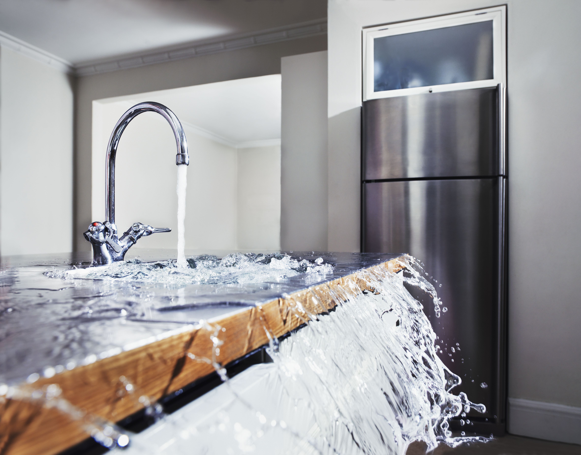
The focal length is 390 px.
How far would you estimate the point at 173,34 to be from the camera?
369cm

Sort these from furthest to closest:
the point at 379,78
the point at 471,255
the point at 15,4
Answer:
the point at 15,4 > the point at 379,78 > the point at 471,255

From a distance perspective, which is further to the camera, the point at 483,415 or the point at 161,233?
the point at 161,233

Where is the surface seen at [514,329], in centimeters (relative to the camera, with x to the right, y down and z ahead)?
(114, 52, 200)

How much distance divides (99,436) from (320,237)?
2682mm

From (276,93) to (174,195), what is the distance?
9.46 feet

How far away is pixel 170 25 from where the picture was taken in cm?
351

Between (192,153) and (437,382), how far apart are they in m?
7.10

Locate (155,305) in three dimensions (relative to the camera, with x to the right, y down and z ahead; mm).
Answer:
(-141, 81, 411)

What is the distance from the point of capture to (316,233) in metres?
2.89

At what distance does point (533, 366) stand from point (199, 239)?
22.8 ft

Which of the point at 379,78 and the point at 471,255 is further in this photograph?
the point at 379,78

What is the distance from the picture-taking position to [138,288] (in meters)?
0.55

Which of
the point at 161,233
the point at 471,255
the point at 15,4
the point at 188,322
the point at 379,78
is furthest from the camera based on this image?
the point at 161,233

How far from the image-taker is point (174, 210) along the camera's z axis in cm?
708

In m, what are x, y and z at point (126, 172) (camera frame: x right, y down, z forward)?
(-2.44, -0.82, 5.85)

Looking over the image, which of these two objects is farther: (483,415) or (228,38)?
(228,38)

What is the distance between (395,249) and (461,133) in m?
0.65

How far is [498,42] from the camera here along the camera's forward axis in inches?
80.7

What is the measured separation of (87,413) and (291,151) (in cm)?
284

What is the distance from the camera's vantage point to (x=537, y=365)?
1.98 m

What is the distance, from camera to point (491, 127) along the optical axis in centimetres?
189

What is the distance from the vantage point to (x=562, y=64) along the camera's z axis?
1942mm
